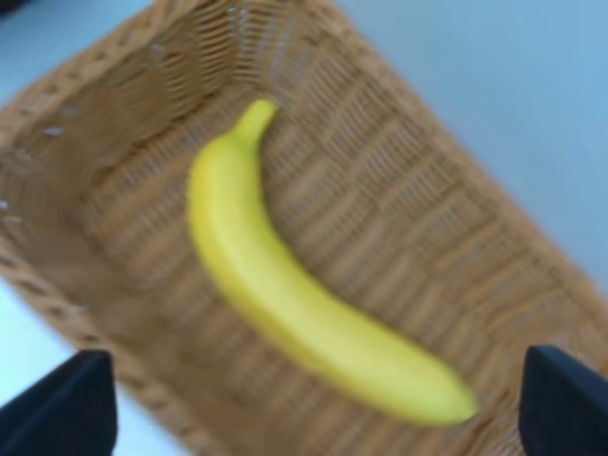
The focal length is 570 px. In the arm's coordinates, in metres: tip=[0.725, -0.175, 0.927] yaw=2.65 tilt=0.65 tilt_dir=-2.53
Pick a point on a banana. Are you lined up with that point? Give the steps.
Banana: pixel (328, 337)
Going straight down, the gripper lands at: (200, 353)
Error right in the image ≈ 0.053 m
Error up in the image ≈ 0.008 m
Image right, in the arm's axes = (cos(yaw), sin(yaw)) = (cos(2.65), sin(2.65)) = (-0.882, 0.472)
Image up, in the arm's axes = (-sin(yaw), cos(yaw)) = (-0.472, -0.882)
Move = error right * image right + error up * image up = 0.053 * (-0.882, 0.472) + 0.008 * (-0.472, -0.882) = (-0.051, 0.018) m
New position = tip + move = (0.725, -0.175) + (-0.051, 0.018) = (0.674, -0.157) m
Length of the move = sqrt((-0.051)^2 + 0.018^2) = 0.054 m
Lined up (within 0.02 m)? 0.054 >= 0.02, so no
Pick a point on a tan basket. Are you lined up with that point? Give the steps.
Tan basket: pixel (381, 204)
Going straight down, the gripper lands at: (200, 353)
Error right in the image ≈ 0.097 m
Error up in the image ≈ 0.079 m
Image right, in the arm's axes = (cos(yaw), sin(yaw)) = (cos(2.65), sin(2.65)) = (-0.882, 0.472)
Image up, in the arm's axes = (-sin(yaw), cos(yaw)) = (-0.472, -0.882)
Move = error right * image right + error up * image up = 0.097 * (-0.882, 0.472) + 0.079 * (-0.472, -0.882) = (-0.123, -0.024) m
New position = tip + move = (0.725, -0.175) + (-0.123, -0.024) = (0.602, -0.199) m
Length of the move = sqrt((-0.123)^2 + (-0.024)^2) = 0.125 m
Lined up (within 0.02 m)? 0.125 >= 0.02, so no
